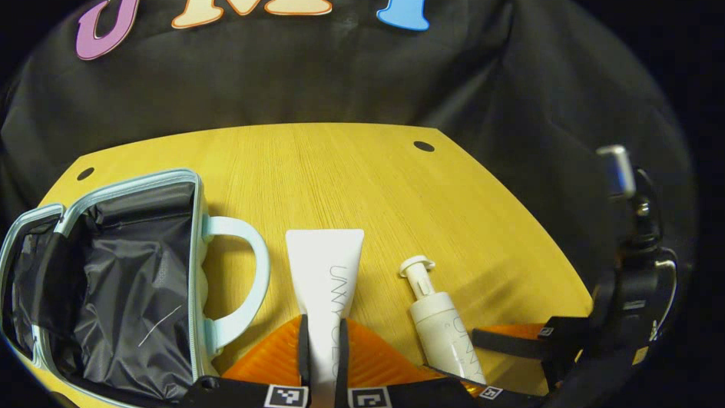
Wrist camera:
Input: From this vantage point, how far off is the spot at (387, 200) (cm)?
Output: 38.5
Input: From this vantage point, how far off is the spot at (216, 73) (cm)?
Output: 40.9
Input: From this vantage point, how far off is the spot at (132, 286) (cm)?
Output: 16.2
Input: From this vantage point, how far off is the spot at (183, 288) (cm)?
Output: 18.5
